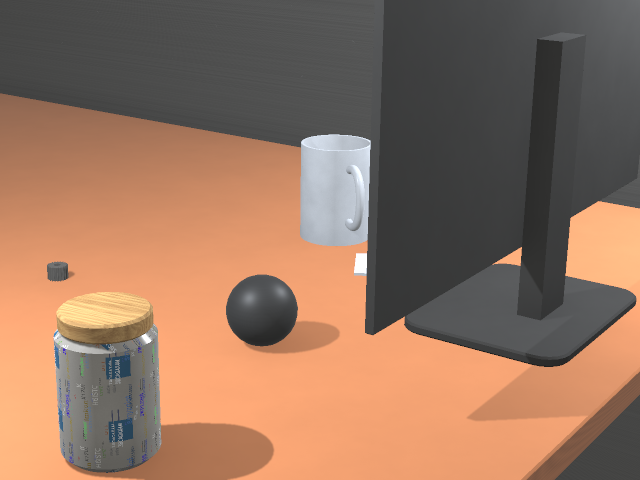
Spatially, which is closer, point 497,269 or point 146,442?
point 146,442

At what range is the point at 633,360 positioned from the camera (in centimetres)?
106.4

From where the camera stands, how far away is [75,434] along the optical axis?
0.845 metres

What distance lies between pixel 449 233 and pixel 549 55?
201mm

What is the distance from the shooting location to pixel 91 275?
1257 millimetres

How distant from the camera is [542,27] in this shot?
106.4 centimetres

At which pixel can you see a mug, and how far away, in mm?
(334, 190), 1343 mm

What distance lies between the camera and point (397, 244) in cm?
91.2

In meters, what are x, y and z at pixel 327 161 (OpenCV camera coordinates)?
(0.009, -0.090, 1.334)

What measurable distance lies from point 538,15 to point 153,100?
105.1cm

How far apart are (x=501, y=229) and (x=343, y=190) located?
30.9 centimetres

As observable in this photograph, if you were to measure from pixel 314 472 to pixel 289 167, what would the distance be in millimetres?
895

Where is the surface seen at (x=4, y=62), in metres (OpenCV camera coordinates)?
(-0.593, -0.333, 2.178)

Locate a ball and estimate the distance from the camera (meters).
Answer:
(261, 310), 1.044 meters

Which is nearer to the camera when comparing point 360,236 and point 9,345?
point 9,345

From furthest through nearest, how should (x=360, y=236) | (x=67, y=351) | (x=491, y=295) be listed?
(x=360, y=236)
(x=491, y=295)
(x=67, y=351)

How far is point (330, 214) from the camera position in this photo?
1353 millimetres

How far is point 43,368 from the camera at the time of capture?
102.7cm

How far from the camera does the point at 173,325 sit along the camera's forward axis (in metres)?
1.126
